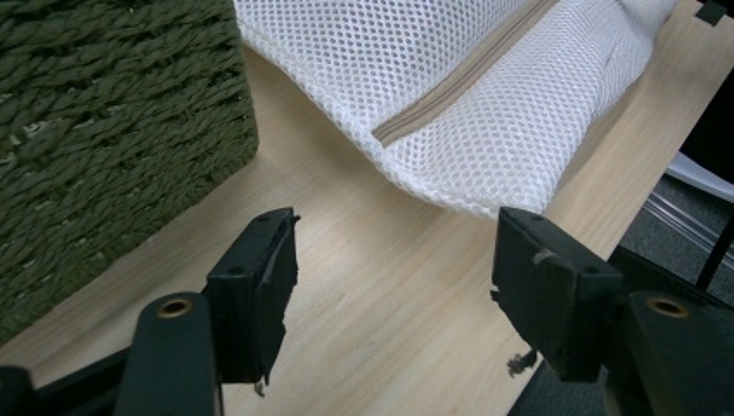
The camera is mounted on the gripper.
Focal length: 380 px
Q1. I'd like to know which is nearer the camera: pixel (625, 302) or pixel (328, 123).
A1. Pixel (625, 302).

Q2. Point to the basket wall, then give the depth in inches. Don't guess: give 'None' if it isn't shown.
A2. (111, 130), 4.9 in

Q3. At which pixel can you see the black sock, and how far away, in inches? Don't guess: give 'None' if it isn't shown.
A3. None

